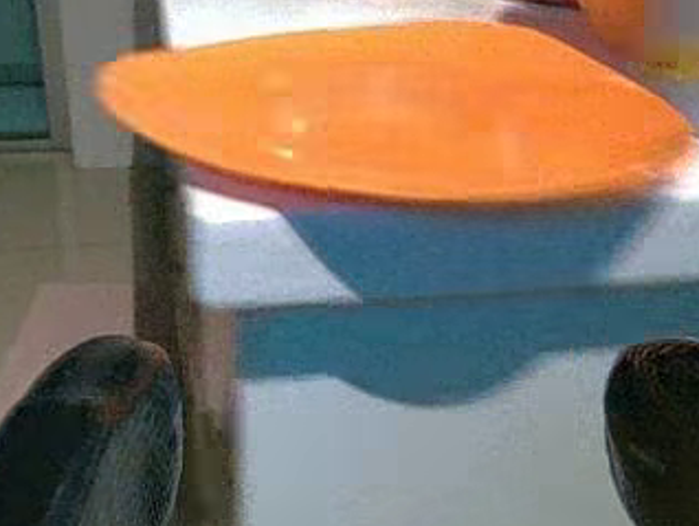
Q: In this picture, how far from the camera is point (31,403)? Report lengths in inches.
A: 3.0 in.
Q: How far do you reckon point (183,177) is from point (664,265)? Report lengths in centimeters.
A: 17.2 cm.
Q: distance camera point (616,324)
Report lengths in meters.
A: 0.351 m.
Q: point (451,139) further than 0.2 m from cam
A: Yes.
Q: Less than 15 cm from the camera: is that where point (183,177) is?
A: No.
